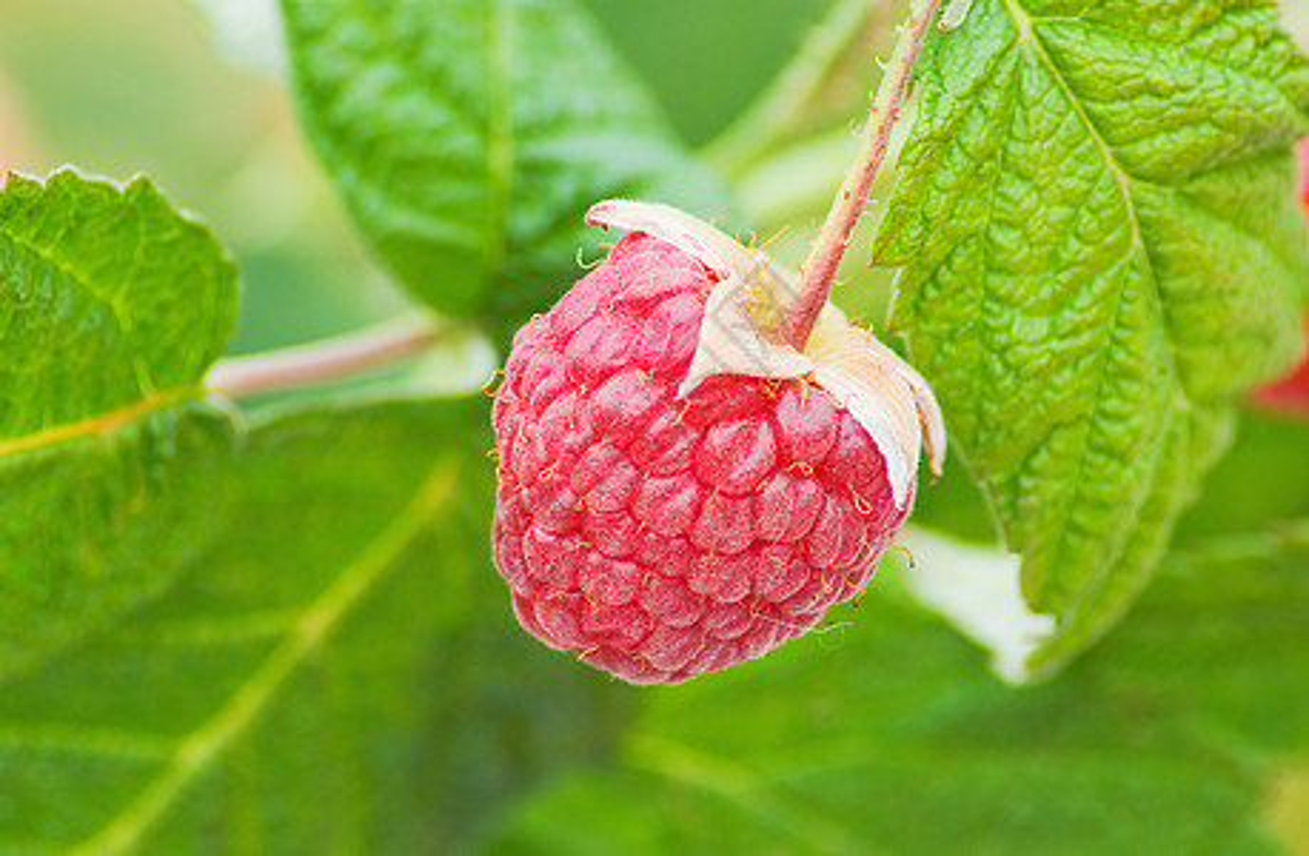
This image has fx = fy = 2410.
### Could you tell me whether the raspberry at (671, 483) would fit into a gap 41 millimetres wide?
Yes

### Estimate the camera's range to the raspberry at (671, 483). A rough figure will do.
About 108 millimetres.

